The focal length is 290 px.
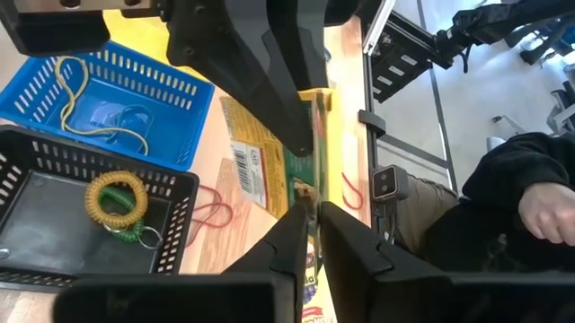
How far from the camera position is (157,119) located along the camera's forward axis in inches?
13.17

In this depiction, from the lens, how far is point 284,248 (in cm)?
6.8

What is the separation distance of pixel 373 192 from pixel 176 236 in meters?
0.29

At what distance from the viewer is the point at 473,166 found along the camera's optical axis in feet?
7.47

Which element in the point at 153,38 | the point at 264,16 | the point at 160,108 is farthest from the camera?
the point at 153,38

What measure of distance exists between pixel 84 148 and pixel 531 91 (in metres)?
4.72

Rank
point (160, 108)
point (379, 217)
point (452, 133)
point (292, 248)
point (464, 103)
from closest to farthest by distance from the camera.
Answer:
point (292, 248)
point (160, 108)
point (379, 217)
point (452, 133)
point (464, 103)

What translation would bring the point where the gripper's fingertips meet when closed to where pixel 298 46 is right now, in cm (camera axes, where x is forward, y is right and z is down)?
(1.6, -0.6, -7.0)

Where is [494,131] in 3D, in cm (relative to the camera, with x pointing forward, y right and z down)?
(269.7, 192.2, -30.6)

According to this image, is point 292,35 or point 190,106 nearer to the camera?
point 292,35

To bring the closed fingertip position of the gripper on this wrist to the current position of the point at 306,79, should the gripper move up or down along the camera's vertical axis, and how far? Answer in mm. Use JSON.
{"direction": "up", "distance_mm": 56}

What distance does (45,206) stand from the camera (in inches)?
10.02

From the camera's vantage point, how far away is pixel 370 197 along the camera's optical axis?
0.45 meters

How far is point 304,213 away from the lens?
93 millimetres

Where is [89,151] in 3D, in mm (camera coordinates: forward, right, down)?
(241, -167, -11)

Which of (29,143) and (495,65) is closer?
(29,143)

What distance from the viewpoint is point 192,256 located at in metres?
0.30

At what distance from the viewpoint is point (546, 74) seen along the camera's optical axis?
13.465 ft

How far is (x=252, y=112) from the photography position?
0.13 metres

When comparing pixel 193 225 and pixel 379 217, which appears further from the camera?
pixel 379 217

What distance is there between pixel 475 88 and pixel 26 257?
3.47m

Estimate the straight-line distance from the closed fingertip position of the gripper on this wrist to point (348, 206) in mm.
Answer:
321

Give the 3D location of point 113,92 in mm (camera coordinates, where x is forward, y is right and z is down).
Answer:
(323, -197, -80)

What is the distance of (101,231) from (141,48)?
228mm

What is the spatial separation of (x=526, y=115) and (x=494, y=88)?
21.59 inches

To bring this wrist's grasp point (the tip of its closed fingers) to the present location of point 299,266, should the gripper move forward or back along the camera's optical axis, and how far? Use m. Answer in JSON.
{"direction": "back", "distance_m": 0.046}

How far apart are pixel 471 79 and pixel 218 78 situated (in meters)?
3.45
